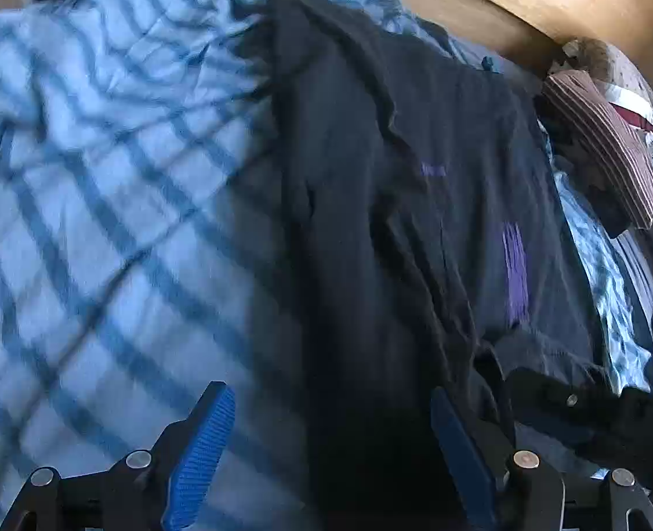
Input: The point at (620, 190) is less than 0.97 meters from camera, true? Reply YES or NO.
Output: YES
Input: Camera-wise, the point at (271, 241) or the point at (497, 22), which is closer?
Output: point at (271, 241)
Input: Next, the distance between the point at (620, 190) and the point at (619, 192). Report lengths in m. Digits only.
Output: 0.006
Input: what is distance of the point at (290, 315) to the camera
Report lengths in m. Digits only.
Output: 0.220
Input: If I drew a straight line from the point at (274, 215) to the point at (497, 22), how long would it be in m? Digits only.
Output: 0.639
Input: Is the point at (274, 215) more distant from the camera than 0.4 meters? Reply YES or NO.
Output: NO
